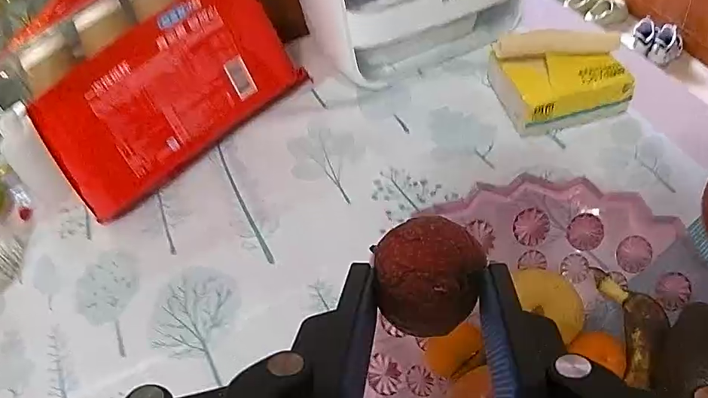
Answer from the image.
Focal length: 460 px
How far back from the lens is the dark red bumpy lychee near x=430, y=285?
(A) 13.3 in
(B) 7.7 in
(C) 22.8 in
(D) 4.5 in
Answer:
D
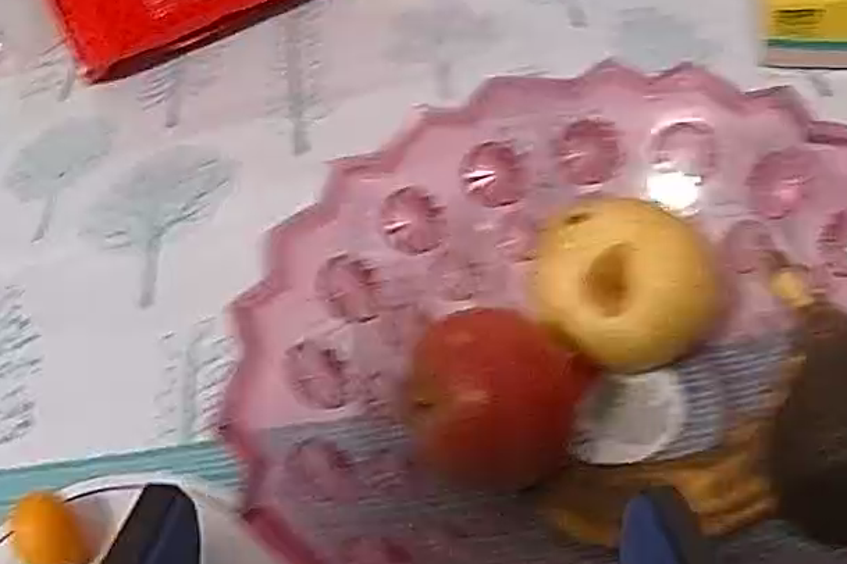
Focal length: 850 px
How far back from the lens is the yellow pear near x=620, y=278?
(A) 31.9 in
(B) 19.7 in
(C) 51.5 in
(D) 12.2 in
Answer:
D
